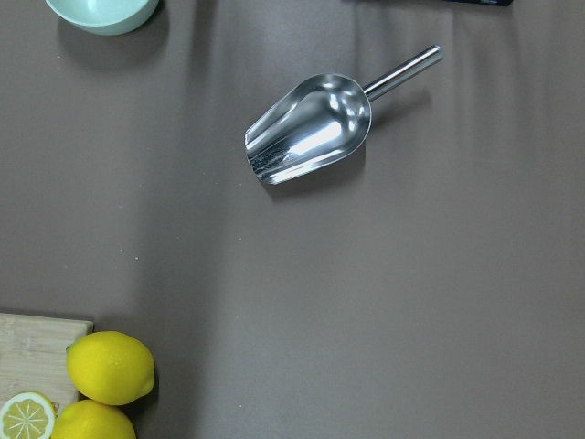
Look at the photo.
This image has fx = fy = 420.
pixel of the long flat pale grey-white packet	not in frame
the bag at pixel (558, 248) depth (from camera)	not visible
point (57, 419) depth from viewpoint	0.44 m
